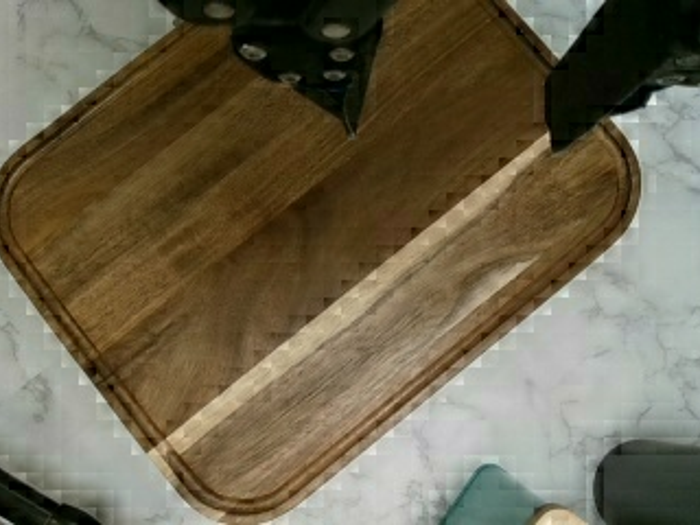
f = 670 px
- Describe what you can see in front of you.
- A brown wooden cutting board with rounded corners and a groove around its edge lies at an angle on a white marble-patterned surface. Black gripper parts reach in from the top, and along the bottom edge are a partly visible teal object, a small tan object and dark rounded and black items.
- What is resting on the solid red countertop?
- The countertop is white with grey veining, not red.
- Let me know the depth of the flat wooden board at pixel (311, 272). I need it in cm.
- Estimated at 46.8 centimeters.
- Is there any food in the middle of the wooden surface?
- No, the middle of the wooden surface has no food on it.
